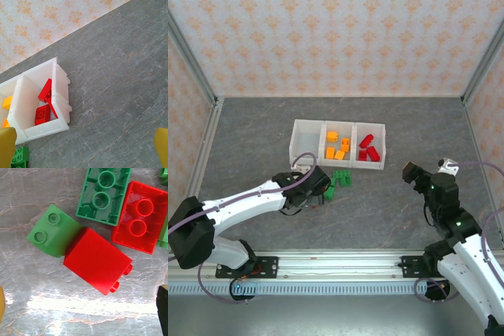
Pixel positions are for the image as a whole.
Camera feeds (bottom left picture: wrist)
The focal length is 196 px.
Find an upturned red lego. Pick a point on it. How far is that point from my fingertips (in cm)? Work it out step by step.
Where the fingertips would meet: at (77, 296), depth ≈ 9.4 cm
Upturned red lego: at (141, 223), depth ≈ 14.6 cm
Ahead = object depth - fingertip depth = 14.6 - 9.4 = 5.2 cm
Right of the fingertips ≈ 4.9 cm
Down from the fingertips ≈ -3.5 cm
Straight-line distance = sqrt(ahead^2 + right^2 + down^2) = sqrt(5.2^2 + 4.9^2 + (-3.5)^2) = 8.0 cm
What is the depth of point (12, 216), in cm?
16.7
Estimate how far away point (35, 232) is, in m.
0.135
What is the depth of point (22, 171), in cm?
16.6
